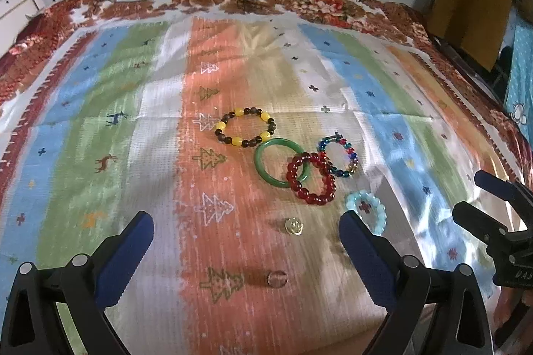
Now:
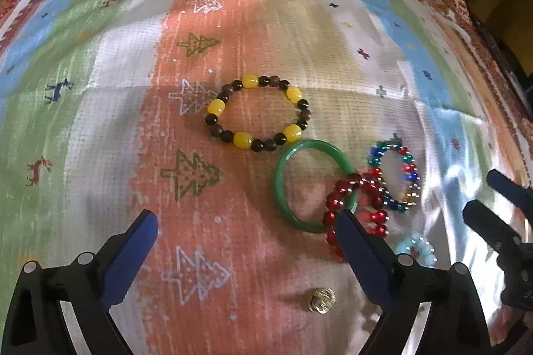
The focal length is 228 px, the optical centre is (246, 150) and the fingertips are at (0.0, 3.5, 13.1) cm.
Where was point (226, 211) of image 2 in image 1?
[230, 174]
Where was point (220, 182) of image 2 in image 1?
[226, 161]
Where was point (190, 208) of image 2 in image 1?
[210, 173]
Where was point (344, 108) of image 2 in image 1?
[297, 121]
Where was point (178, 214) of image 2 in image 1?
[204, 176]
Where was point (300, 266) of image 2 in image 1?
[276, 204]
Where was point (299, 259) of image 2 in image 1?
[276, 200]
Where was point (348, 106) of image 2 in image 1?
[301, 120]
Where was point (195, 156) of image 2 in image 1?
[210, 150]
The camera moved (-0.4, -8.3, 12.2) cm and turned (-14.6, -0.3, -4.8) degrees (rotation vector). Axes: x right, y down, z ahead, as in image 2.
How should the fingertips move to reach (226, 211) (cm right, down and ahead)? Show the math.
Match in image 1: (230, 174)
Lens distortion: small
With the camera's turn undone = (230, 174) rotated by (14.6, 0.3, 4.8) degrees = (232, 114)
Parallax in y = 114 − 211 = -97 px
Pixels from centre = 114 − 150 = -36 px
Depth = (focal length × move down − pixels from centre × move ahead) / parallax = (228 × (-8.3) − (-36) × 12.2) / (-97) = (-1892.4 − (-439.2)) / (-97) = -1453.2 / (-97) = 15.0 cm
Right of the camera = (x − centre x) × depth / focal length = (226 − 246) × 15.0 / 228 = -1.3 cm
Down from the camera = (y − centre y) × depth / focal length = (211 − 150) × 15.0 / 228 = 4.0 cm
From the fingertips = (right, down, depth) − fingertips = (-1.3, 4.0, 15.0) − (0.0, 3.5, 13.1) = (-1.3, 0.5, 1.9) cm
Would the fingertips close on that exact spot? no
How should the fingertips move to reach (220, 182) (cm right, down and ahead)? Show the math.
Match in image 1: (226, 161)
Lens distortion: small
With the camera's turn undone = (226, 161) rotated by (14.6, 0.3, 4.8) degrees = (228, 101)
Parallax in y = 101 − 182 = -81 px
Pixels from centre = 101 − 150 = -49 px
Depth = (focal length × move down − pixels from centre × move ahead) / parallax = (228 × (-8.3) − (-49) × 12.2) / (-81) = (-1892.4 − (-597.8)) / (-81) = -1294.6 / (-81) = 16.0 cm
Right of the camera = (x − centre x) × depth / focal length = (220 − 246) × 16.0 / 228 = -1.8 cm
Down from the camera = (y − centre y) × depth / focal length = (182 − 150) × 16.0 / 228 = 2.2 cm
From the fingertips = (right, down, depth) − fingertips = (-1.8, 2.2, 16.0) − (0.0, 3.5, 13.1) = (-1.8, -1.3, 2.9) cm
Would the fingertips close on that exact spot? no
